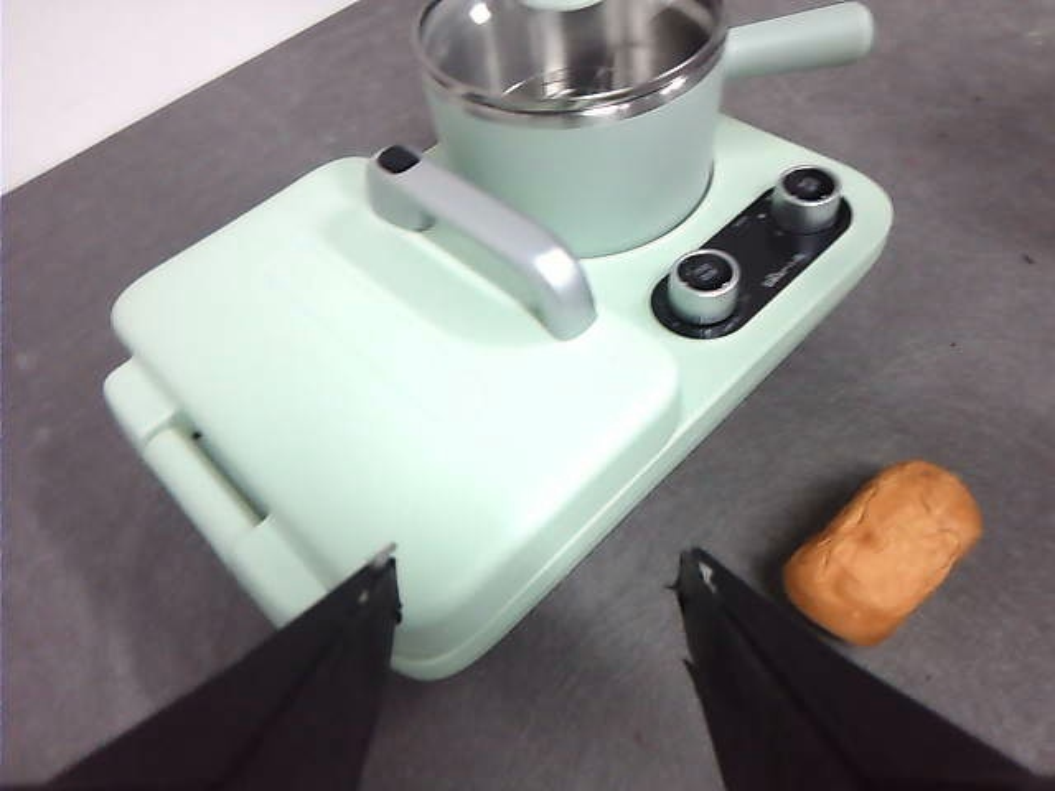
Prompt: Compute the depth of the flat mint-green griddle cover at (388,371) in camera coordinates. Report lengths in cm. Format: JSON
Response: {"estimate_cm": 33}

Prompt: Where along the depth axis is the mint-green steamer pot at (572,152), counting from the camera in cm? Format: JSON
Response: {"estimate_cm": 35}

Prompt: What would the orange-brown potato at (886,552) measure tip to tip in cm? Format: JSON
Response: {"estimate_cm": 9}

